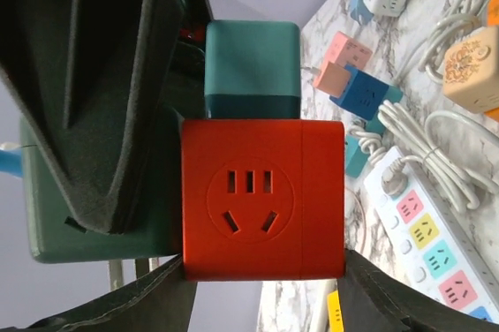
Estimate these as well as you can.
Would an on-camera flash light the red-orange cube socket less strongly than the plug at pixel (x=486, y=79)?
no
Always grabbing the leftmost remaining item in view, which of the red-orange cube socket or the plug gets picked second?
the plug
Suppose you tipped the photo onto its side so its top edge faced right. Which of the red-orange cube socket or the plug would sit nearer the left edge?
the red-orange cube socket
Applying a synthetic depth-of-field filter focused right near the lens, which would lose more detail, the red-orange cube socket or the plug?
the plug
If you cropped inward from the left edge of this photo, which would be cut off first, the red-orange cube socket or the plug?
the red-orange cube socket
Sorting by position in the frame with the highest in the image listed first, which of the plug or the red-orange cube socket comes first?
the plug
